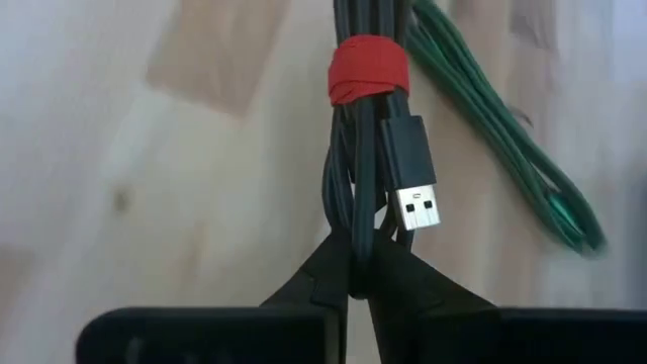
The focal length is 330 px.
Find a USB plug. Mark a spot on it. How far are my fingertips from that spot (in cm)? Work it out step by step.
Where the fingertips would meet: at (356, 240), depth ≈ 10.9 cm
USB plug: at (413, 189), depth ≈ 9.7 cm
Forward = object depth − fingertip depth = 9.7 − 10.9 = -1.2 cm
Right of the fingertips ≈ 1.6 cm
Down from the fingertips ≈ -1.7 cm
Straight-line distance = √(forward² + right² + down²) = √((-1.2)² + 1.6² + (-1.7)²) = 2.6 cm
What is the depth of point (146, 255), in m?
0.123
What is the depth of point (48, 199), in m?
0.118
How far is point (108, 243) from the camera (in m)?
0.121
